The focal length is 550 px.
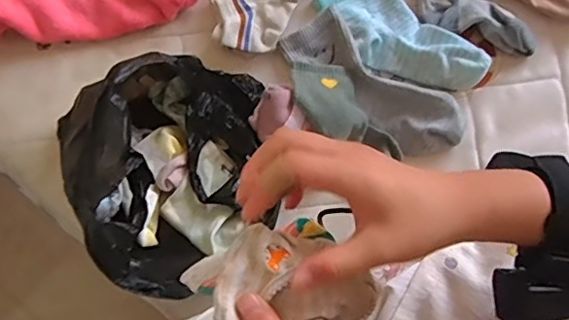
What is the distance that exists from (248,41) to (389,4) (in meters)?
0.164

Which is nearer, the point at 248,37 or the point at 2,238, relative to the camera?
the point at 248,37

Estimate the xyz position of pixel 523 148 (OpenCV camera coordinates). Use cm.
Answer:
(26.1, -1.3, 58.7)

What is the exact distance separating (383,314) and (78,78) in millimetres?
408

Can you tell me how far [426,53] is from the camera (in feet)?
1.890

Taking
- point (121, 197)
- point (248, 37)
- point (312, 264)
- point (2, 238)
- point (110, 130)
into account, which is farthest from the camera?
point (2, 238)

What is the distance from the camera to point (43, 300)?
1.013m

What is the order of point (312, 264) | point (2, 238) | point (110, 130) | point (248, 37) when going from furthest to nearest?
point (2, 238) → point (248, 37) → point (110, 130) → point (312, 264)

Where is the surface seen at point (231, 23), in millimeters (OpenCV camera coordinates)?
(-57, -149, 596)

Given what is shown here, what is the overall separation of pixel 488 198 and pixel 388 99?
0.264 metres

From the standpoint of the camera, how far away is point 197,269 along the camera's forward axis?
38.6 centimetres

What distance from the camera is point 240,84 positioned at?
0.590 m

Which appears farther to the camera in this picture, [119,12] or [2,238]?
[2,238]

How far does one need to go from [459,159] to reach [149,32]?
372 mm

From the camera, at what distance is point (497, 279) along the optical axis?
0.344 metres

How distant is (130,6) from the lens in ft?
1.980

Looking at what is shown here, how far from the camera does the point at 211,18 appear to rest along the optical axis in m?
0.629

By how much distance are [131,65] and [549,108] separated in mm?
439

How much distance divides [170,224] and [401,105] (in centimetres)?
26.8

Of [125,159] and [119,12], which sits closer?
[125,159]

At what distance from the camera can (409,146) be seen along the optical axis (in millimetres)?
576

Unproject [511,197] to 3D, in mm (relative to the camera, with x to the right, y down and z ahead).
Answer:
(136, 23, 324)

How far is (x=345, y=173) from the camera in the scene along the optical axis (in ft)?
1.003
